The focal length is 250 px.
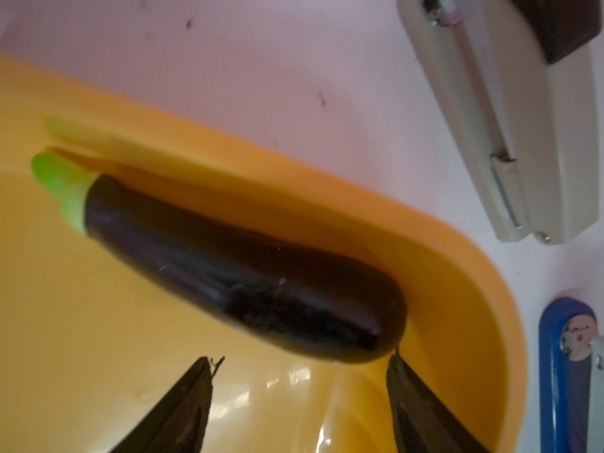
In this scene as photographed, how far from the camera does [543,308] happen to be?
0.536 feet

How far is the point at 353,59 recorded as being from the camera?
130 mm

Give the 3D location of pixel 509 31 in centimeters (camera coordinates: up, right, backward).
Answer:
(7.2, 8.2, -10.0)

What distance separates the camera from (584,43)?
3.95 inches

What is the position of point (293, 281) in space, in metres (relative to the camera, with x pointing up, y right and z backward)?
(-0.019, -0.003, -0.094)

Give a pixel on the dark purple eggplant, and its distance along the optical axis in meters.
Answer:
[226, 266], 0.092 meters

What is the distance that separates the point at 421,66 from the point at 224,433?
0.21m

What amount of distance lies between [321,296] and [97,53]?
13.8 centimetres

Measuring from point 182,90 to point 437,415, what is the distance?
0.15 m

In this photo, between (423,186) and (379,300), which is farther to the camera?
(423,186)

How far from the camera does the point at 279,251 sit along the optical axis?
0.10 m

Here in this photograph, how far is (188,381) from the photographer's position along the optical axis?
3.15 inches

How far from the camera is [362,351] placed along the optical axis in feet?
0.33

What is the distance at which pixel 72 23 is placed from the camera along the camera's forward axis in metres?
0.11

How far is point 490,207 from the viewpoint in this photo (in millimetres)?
147

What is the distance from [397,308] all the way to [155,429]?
0.285ft

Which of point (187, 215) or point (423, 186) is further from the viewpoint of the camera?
point (423, 186)

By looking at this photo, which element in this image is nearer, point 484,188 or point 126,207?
point 126,207
